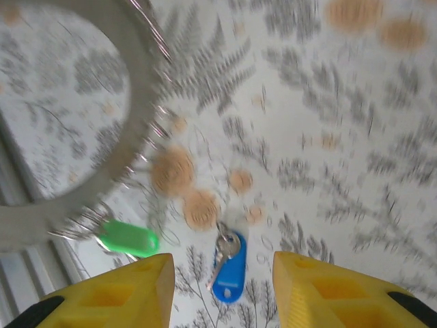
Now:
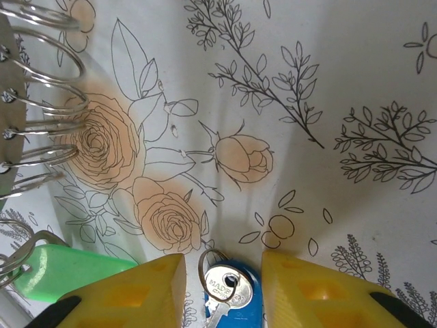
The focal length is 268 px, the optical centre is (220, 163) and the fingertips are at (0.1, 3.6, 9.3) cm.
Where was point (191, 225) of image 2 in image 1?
[212, 213]
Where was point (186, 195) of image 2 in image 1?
[212, 198]
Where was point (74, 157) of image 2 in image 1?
[158, 181]
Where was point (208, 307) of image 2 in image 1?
[215, 260]
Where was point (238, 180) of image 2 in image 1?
[237, 191]
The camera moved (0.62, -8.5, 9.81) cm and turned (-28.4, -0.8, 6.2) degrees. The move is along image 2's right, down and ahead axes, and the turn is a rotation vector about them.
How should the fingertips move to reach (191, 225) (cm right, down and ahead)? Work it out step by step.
Same point in image 1: (212, 213)
Lens distortion: small
Without the rotation = (212, 213) rotated by (28.4, 0.8, -6.2) degrees = (214, 77)
Parallax in y = 77 − 225 = -148 px
Pixels from centre = 77 − 163 = -86 px
Depth = (focal length × move down − pixels from centre × move ahead) ÷ parallax = (268 × (-8.5) − (-86) × 9.81) ÷ (-148) = (-2278 − (-843.66)) ÷ (-148) = -1434.34 ÷ (-148) = 9.7 cm
Right of the camera = (x − centre x) × depth ÷ focal length = (191 − 220) × 9.7 ÷ 268 = -1.0 cm
Down from the camera = (y − centre y) × depth ÷ focal length = (225 − 163) × 9.7 ÷ 268 = 2.2 cm
From the fingertips = (right, down, depth) − fingertips = (-1.0, 2.2, 9.7) − (0.1, 3.6, 9.3) = (-1.1, -1.4, 0.4) cm
Would closing now pinch that exact spot? maybe
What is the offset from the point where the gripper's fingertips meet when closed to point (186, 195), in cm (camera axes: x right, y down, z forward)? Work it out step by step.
Same point in image 1: (212, 198)
Lens distortion: small
Without the rotation = (212, 198) rotated by (28.4, 0.8, -6.2) degrees = (212, 61)
Parallax in y = 61 − 195 = -134 px
Pixels from centre = 61 − 163 = -102 px
Depth = (focal length × move down − pixels from centre × move ahead) ÷ parallax = (268 × (-8.5) − (-102) × 9.81) ÷ (-134) = (-2278 − (-1000.62)) ÷ (-134) = -1277.38 ÷ (-134) = 9.5 cm
Right of the camera = (x − centre x) × depth ÷ focal length = (186 − 220) × 9.5 ÷ 268 = -1.2 cm
Down from the camera = (y − centre y) × depth ÷ focal length = (195 − 163) × 9.5 ÷ 268 = 1.1 cm
From the fingertips = (right, down, depth) − fingertips = (-1.2, 1.1, 9.5) − (0.1, 3.6, 9.3) = (-1.3, -2.5, 0.2) cm
Would closing now pinch that exact spot? no
